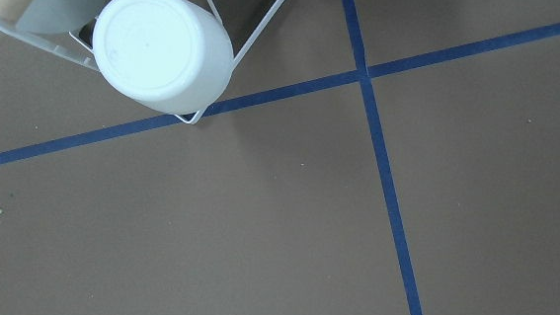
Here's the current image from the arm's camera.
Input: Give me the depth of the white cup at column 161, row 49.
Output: 231mm
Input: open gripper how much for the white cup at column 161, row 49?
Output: 76mm
